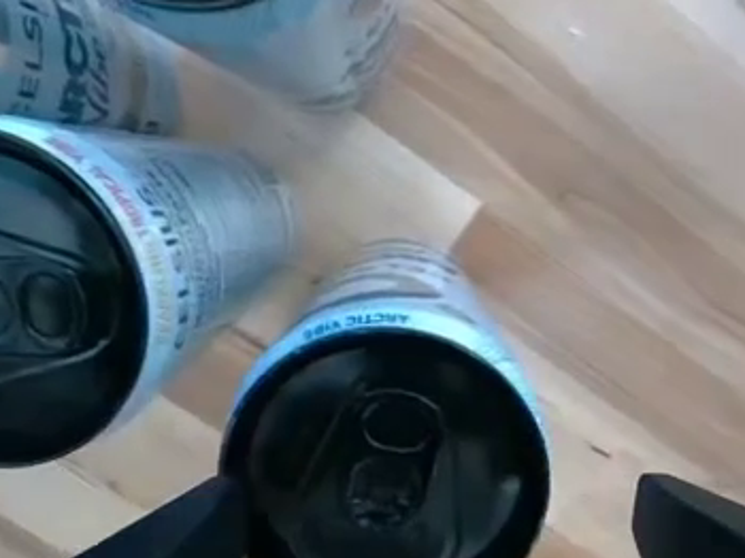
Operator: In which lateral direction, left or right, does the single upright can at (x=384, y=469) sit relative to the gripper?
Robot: That's left.
